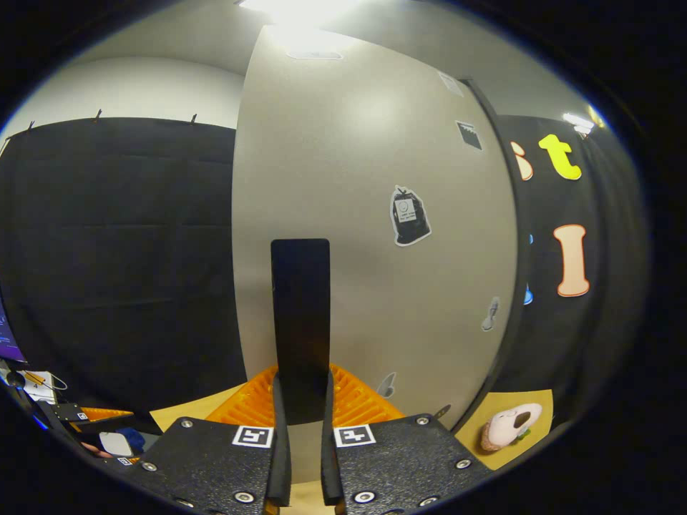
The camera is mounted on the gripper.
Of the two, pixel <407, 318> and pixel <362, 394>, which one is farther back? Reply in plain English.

Farther: pixel <407, 318>

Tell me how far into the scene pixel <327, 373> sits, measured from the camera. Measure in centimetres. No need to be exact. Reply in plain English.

It's about 12 cm away.

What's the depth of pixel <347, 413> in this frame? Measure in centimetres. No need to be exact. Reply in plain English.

It's about 8 cm away.

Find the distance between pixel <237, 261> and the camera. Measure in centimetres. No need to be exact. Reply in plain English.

Roughly 14 cm.

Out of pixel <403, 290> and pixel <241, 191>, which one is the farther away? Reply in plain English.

Pixel <403, 290> is further away.

